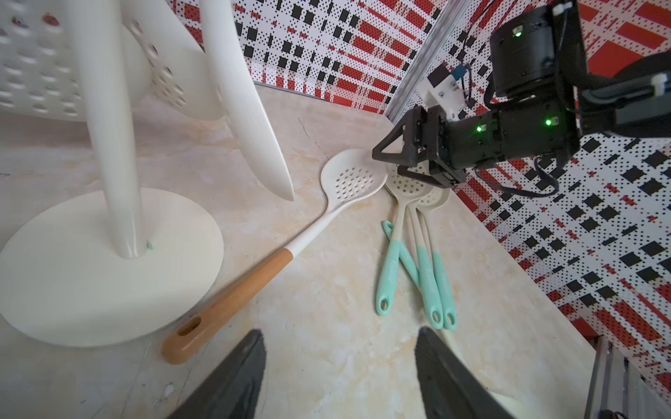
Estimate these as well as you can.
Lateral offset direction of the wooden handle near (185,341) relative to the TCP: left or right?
left
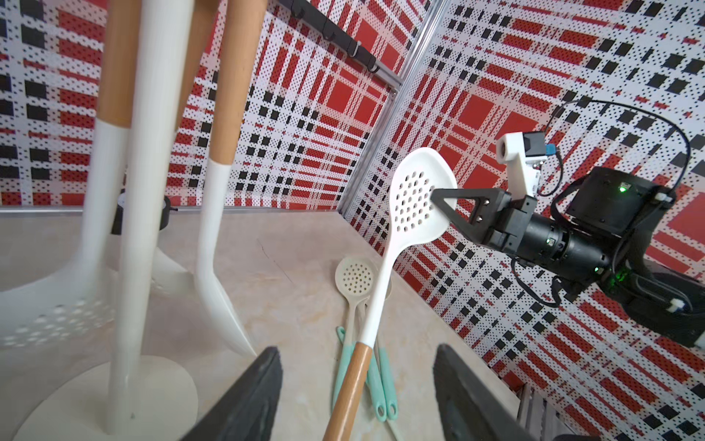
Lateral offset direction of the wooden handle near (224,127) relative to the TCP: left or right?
left
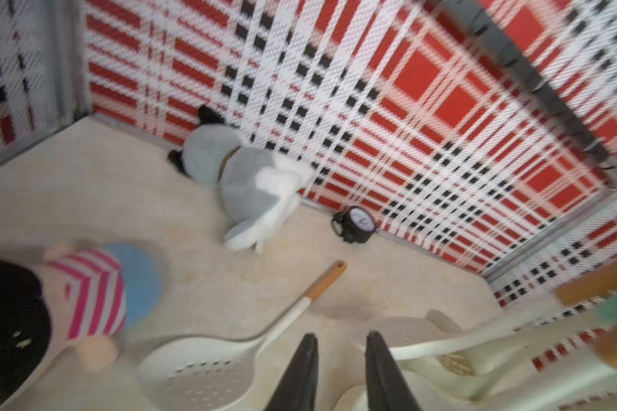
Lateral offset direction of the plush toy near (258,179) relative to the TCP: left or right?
left
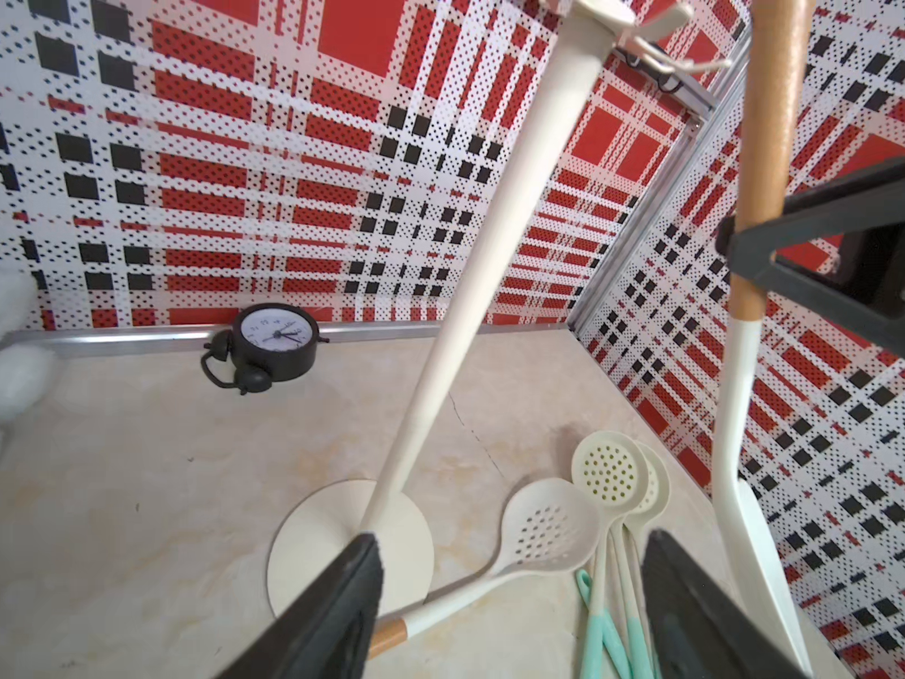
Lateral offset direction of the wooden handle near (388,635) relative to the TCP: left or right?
left
